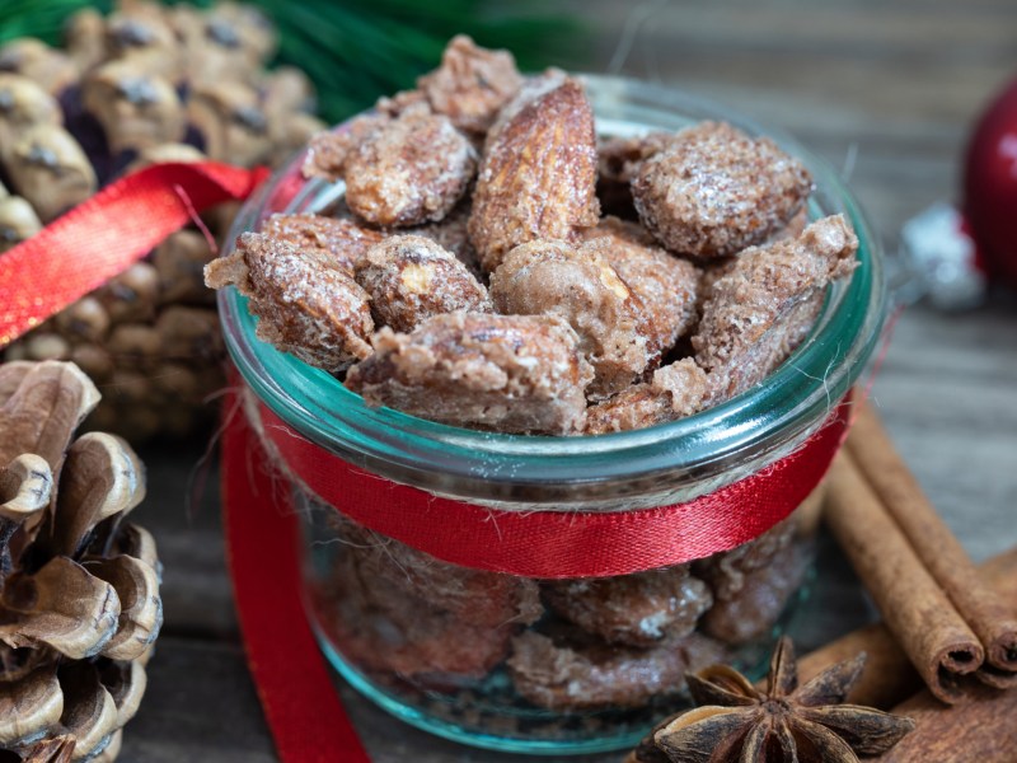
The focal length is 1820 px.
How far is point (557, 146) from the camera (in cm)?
22.0
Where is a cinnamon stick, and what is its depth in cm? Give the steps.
Position in the image: (900, 585)
Endpoints: (832, 468), (961, 694)
Span in the image = sqrt((961 - 832)^2 + (694 - 468)^2) = 260 px
Real span: about 3.5 cm
Distance = focal length * real span / span in the image = 1820 * 3.5 / 260 = 24.5 cm
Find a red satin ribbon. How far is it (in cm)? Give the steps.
Position in the image: (561, 529)
Endpoints: (286, 463), (784, 514)
Span in the image = sqrt((784 - 286)^2 + (514 - 463)^2) = 501 px
Real span: about 5.9 cm
Distance = focal length * real span / span in the image = 1820 * 5.9 / 501 = 21.4 cm
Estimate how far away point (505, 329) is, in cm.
19.4
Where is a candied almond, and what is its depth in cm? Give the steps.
Position in the image: (481, 371)
Endpoints: (354, 366), (590, 377)
Span in the image = sqrt((590 - 354)^2 + (377 - 366)^2) = 236 px
Real span: about 2.5 cm
Distance = focal length * real span / span in the image = 1820 * 2.5 / 236 = 19.3 cm
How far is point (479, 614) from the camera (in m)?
0.223
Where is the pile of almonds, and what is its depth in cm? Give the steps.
Position in the image: (542, 261)
Endpoints: (216, 261), (852, 266)
Span in the image = sqrt((852 - 216)^2 + (266 - 261)^2) = 636 px
Real span: about 7.5 cm
Distance = focal length * real span / span in the image = 1820 * 7.5 / 636 = 21.5 cm
